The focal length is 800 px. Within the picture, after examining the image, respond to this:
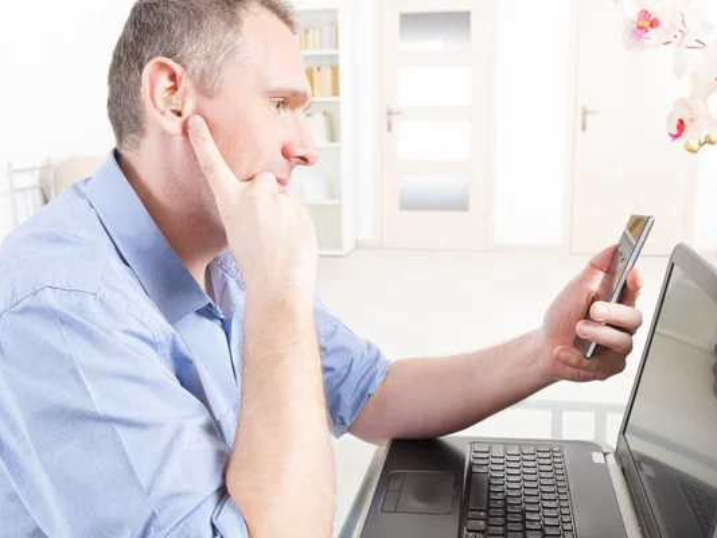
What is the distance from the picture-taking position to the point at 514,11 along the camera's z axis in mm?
6241

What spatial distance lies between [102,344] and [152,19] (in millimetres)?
469

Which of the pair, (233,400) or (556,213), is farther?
(556,213)

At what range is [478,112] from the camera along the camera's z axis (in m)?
6.41

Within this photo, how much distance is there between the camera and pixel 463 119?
6456 millimetres

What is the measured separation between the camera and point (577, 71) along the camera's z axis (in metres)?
6.18

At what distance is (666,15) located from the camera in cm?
105

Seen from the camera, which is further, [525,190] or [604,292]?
[525,190]

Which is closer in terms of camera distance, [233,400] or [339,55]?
[233,400]

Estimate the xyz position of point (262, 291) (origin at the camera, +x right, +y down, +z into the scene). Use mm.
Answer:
(-103, 24, 867)

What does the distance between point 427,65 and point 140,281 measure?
228 inches

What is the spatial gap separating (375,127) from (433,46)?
0.79 metres

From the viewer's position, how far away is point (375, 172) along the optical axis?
6664mm

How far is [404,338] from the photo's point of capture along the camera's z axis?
13.2 ft

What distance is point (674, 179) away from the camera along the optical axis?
6.15 m

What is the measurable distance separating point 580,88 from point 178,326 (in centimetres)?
573

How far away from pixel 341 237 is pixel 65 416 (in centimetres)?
577

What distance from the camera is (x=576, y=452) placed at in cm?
107

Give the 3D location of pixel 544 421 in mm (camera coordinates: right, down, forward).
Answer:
(640, 526, 2771)

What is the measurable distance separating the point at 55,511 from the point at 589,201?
601 cm

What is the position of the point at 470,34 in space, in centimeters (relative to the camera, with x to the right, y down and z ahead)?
(88, -185, 634)
